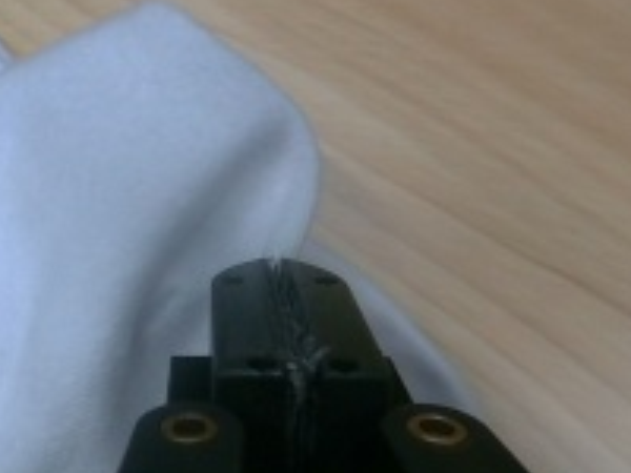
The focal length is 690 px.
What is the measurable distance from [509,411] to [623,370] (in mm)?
25

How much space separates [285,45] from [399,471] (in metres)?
0.122

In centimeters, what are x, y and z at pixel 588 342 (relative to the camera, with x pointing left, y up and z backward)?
(-5.4, -2.2, -14.8)

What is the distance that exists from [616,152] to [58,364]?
0.130m

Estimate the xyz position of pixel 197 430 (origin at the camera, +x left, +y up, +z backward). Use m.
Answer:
(0.013, -0.021, -0.071)

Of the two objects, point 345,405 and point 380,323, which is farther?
point 380,323

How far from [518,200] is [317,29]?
0.203 ft

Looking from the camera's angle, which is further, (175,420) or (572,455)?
(572,455)

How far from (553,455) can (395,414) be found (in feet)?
0.249

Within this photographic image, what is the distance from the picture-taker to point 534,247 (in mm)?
155

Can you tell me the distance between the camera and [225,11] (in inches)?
6.72

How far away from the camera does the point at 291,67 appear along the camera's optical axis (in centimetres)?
16.6

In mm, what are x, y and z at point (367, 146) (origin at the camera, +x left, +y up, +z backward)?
(-11, 20, -160)

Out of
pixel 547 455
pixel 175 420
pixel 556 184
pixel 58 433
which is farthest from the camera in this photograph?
pixel 556 184

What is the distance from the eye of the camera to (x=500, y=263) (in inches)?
6.02

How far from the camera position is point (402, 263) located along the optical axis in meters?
0.150

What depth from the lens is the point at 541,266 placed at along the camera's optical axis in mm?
154

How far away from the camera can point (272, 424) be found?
0.251ft

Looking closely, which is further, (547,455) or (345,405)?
(547,455)

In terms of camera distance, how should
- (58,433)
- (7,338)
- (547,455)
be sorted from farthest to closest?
(547,455) → (7,338) → (58,433)

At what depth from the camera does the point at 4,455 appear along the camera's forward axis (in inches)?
3.73

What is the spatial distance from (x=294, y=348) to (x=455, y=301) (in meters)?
0.073

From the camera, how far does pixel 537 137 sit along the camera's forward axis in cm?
16.6
